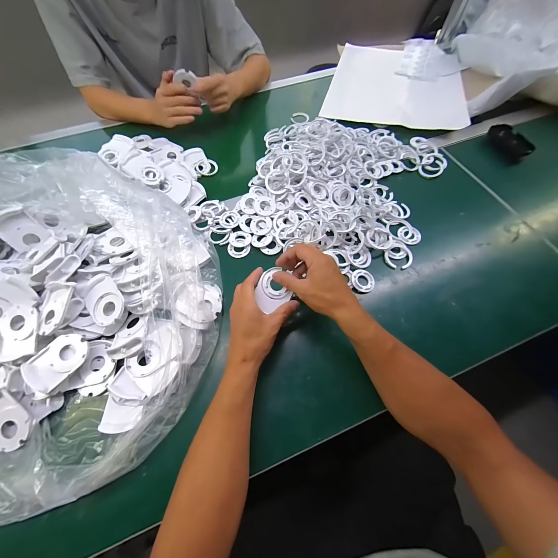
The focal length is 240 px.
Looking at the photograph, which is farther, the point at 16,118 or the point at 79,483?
the point at 16,118

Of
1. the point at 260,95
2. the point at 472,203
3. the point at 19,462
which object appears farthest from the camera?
the point at 260,95

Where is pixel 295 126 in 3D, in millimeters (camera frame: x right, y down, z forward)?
(45, -409, 642)

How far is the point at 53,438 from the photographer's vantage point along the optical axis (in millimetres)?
339

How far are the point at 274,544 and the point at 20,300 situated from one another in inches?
23.47

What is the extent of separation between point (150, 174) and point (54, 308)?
314mm

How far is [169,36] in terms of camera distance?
2.151 ft

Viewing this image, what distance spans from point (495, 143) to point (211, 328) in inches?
31.84

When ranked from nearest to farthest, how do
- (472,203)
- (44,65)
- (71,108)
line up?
(472,203) < (44,65) < (71,108)

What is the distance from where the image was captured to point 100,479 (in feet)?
0.98

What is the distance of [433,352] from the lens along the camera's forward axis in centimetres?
37.2

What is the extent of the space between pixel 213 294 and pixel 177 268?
2.91 inches

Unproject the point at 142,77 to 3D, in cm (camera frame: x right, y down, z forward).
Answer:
(-40.9, -60.5, 72.1)

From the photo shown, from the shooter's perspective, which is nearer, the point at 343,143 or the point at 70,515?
the point at 70,515

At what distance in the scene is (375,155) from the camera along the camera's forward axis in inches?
22.95

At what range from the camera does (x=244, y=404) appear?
12.06 inches

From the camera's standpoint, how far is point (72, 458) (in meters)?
0.33

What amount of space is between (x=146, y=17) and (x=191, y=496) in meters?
0.99

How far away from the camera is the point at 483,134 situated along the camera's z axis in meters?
0.61

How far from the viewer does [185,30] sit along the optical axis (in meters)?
0.66

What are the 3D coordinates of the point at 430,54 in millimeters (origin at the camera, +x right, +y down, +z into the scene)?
(532, -787, 840)

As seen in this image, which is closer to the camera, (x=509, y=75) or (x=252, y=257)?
(x=252, y=257)

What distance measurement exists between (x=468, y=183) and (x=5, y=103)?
99.92 inches
